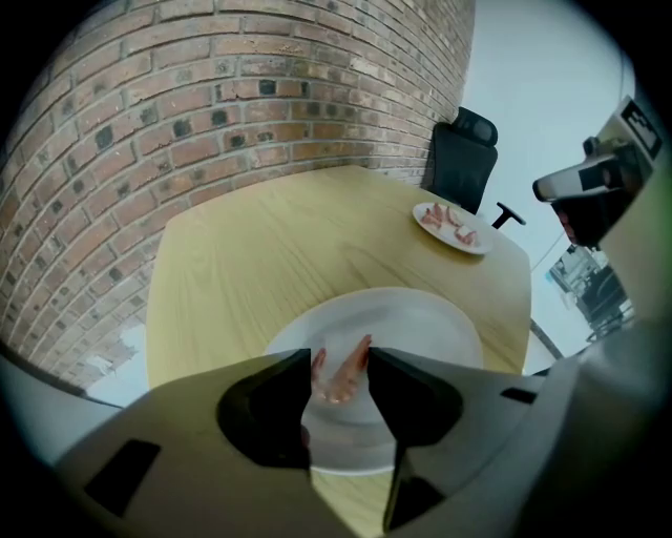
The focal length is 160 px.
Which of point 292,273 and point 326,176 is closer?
point 292,273

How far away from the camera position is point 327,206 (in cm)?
27.7

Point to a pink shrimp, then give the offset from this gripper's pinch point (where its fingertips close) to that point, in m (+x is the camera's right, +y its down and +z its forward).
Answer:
[339,377], offset (-0.007, 0.022, -0.010)

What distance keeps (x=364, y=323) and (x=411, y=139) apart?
3.077 feet

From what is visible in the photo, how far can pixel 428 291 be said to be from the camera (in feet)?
0.515

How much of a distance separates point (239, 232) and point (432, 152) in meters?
1.200

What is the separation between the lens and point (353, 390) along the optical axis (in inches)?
3.81

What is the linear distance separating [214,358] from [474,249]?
1.136ft

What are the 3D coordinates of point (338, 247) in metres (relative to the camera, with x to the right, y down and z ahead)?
(0.001, -0.030, 0.199)

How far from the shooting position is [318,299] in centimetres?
14.7

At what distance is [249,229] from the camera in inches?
8.78

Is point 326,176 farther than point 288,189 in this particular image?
Yes

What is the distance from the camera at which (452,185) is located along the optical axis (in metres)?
0.825

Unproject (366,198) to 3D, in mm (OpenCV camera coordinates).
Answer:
(60, -153, 311)

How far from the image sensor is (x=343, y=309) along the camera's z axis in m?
0.130

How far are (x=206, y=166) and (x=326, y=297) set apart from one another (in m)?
0.421

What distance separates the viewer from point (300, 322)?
0.118m

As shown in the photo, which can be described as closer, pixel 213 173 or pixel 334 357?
pixel 334 357
